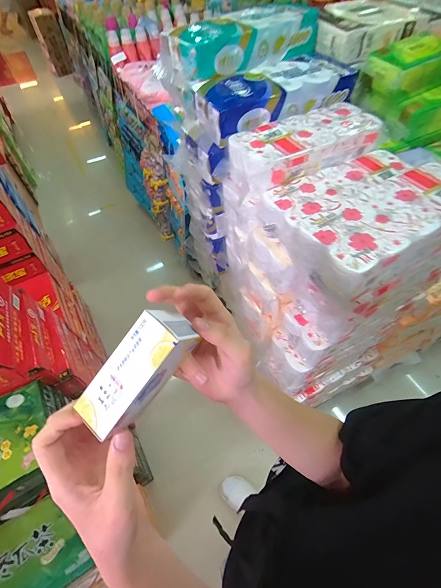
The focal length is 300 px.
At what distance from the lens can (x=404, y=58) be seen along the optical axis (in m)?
1.00

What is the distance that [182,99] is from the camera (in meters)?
0.97

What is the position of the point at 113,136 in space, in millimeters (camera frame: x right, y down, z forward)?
(-776, -1148, 2174)

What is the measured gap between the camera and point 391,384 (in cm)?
150.5

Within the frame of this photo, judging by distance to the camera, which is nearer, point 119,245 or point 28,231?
point 28,231

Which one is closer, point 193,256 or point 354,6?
point 354,6

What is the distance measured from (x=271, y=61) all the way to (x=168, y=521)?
1.71 metres

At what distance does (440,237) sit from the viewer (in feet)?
2.23

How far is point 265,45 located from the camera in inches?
36.45

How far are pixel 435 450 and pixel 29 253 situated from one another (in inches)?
49.65

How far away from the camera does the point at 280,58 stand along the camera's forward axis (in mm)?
990

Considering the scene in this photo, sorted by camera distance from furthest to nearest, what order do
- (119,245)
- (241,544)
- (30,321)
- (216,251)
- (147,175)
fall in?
(119,245), (147,175), (216,251), (30,321), (241,544)

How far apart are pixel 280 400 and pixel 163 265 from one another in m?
2.34

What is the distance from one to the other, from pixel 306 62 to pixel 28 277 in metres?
1.24

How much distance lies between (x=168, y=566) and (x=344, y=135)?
0.97 m

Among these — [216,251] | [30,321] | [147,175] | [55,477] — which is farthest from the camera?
[147,175]

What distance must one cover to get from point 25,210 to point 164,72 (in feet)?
3.45

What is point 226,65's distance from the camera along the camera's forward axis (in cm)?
89.9

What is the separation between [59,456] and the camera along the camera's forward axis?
234 mm

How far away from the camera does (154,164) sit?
1.49m

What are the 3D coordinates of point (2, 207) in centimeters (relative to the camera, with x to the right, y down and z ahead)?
(-70.2, -27.8, 95.9)

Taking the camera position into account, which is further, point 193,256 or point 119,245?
point 119,245

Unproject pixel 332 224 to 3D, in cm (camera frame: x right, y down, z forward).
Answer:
(23.9, -14.9, 63.5)
